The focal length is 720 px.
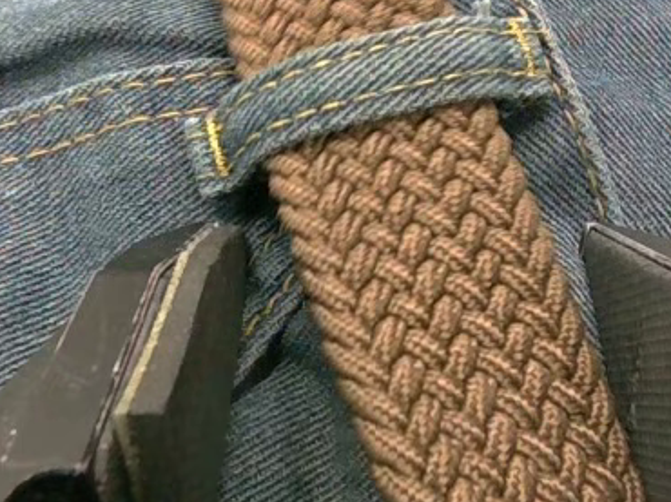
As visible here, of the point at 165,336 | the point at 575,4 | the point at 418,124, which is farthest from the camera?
the point at 575,4

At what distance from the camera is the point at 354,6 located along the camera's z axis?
9.3 cm

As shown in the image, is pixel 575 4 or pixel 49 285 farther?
pixel 575 4

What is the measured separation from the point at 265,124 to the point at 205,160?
0.037 feet

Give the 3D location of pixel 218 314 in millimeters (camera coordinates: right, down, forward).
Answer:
(-12, 7, 77)

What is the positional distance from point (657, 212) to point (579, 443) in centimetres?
4.6

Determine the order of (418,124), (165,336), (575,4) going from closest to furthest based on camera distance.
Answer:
(165,336)
(418,124)
(575,4)

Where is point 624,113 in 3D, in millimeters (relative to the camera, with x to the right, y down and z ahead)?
(48, -23, 115)

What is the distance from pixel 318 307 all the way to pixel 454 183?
0.87 inches

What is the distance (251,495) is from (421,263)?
0.119 feet

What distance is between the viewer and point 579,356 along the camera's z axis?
0.081m

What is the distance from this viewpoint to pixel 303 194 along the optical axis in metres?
0.088

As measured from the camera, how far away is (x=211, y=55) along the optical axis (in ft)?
0.362

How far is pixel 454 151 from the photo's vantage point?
3.44 inches

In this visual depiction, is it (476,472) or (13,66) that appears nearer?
(476,472)

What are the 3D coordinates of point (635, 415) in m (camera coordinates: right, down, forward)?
(0.033, 0.018, 0.078)

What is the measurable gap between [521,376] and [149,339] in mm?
40

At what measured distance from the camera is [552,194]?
4.16 inches

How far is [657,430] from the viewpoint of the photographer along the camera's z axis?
7.4 cm

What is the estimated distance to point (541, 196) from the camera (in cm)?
10.6

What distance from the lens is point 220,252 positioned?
78 millimetres

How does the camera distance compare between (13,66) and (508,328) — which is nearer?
(508,328)

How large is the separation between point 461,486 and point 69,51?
8.4 centimetres
